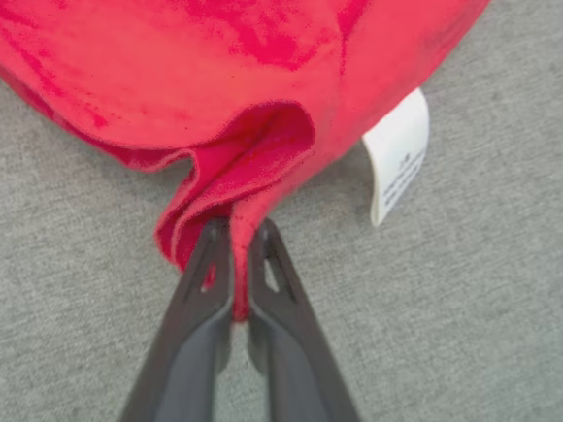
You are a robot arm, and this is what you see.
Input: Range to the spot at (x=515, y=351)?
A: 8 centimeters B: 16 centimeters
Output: B
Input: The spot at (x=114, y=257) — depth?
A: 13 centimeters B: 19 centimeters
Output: A
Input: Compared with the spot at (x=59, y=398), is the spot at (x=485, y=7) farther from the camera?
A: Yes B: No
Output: A
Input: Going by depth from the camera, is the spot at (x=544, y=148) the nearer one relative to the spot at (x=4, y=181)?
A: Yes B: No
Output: B
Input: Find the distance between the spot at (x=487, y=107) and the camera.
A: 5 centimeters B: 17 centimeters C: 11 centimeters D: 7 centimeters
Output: B
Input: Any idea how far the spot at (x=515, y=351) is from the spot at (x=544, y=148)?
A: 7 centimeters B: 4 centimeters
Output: A
